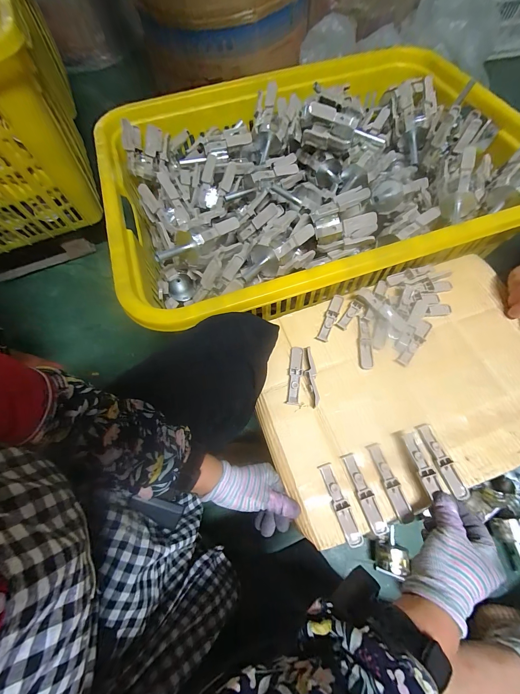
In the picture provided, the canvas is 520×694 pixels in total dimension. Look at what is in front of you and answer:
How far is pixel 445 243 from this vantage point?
0.417 meters

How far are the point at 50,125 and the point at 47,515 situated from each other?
31.34 inches

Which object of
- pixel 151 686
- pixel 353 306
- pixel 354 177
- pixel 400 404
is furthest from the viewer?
pixel 354 177

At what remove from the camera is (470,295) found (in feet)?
1.636

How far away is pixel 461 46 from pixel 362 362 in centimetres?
154.8

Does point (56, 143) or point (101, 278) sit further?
point (101, 278)

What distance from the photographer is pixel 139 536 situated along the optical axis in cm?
31.3

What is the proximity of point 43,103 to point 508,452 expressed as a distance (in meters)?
1.062

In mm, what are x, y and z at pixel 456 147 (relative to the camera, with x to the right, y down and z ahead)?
(384, -390, 535)

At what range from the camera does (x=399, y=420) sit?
0.419 metres

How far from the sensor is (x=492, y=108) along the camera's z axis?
1.731 feet

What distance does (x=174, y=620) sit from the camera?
326mm

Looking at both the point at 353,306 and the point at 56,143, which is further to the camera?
the point at 56,143

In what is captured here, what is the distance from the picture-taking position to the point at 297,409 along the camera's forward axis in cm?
42.7

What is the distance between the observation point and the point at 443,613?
0.827ft

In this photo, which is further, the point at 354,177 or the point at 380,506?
the point at 354,177

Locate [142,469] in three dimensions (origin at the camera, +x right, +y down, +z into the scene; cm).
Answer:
(-13.6, 14.2, 31.7)

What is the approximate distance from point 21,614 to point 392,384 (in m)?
0.455

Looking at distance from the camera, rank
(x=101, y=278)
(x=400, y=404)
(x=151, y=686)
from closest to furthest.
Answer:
1. (x=151, y=686)
2. (x=400, y=404)
3. (x=101, y=278)

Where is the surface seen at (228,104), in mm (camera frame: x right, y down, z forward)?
(-74, -564, 637)

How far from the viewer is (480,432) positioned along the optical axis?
0.404 m

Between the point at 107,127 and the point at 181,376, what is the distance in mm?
548

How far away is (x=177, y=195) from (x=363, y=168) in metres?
0.379
